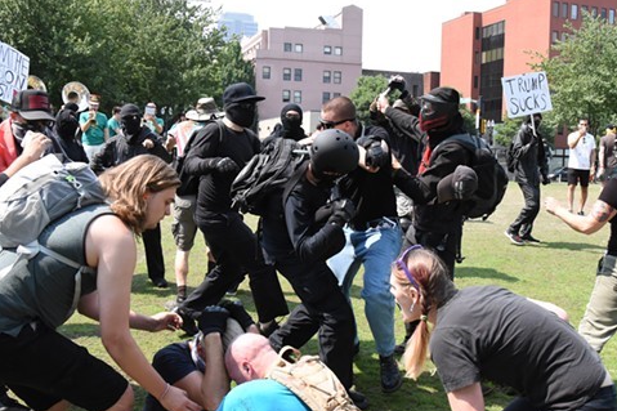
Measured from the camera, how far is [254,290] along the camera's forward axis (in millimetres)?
6588

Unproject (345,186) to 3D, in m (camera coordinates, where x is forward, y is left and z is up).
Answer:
(5.65, -0.30, 0.15)

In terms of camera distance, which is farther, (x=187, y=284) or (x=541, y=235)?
(x=541, y=235)

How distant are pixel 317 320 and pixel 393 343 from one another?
78 cm

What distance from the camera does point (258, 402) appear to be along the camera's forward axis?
288 centimetres

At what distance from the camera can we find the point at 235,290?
8635 millimetres

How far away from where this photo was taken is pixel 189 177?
6964mm

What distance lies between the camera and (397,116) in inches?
275

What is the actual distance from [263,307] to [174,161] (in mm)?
4523

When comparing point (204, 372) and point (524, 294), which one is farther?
point (524, 294)

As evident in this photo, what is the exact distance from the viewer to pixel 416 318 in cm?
317

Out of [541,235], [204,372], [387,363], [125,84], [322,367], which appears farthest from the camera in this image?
[125,84]

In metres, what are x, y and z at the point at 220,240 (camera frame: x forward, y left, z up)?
(6.84, 0.84, -0.34)

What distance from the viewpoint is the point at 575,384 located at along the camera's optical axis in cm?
294

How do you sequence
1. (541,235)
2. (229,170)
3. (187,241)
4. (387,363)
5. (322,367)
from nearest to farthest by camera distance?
(322,367) → (387,363) → (229,170) → (187,241) → (541,235)

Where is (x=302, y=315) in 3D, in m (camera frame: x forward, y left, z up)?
(5.15, 0.05, -0.80)

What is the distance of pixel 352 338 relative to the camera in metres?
4.96

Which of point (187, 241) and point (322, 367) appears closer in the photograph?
point (322, 367)

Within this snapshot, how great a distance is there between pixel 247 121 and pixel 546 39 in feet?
251

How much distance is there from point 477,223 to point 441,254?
10.1 meters

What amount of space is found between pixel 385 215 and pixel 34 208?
3174mm

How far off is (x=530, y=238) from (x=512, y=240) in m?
0.48

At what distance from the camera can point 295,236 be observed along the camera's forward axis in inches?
188
